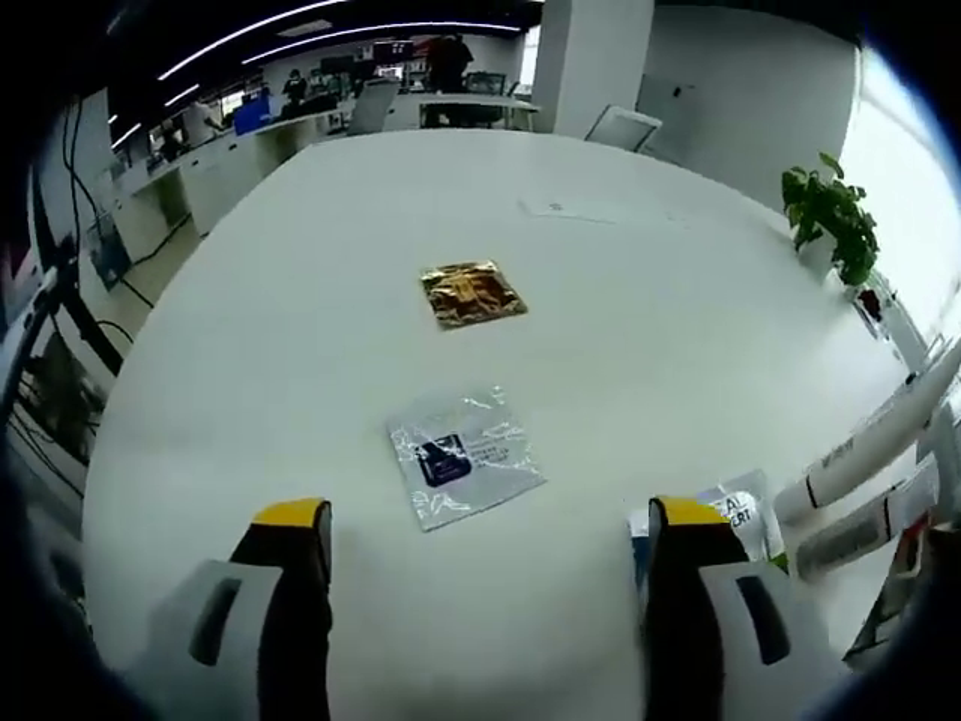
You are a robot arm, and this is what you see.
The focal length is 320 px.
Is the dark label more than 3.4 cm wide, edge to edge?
No.

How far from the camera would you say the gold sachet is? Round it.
That's 23 cm.

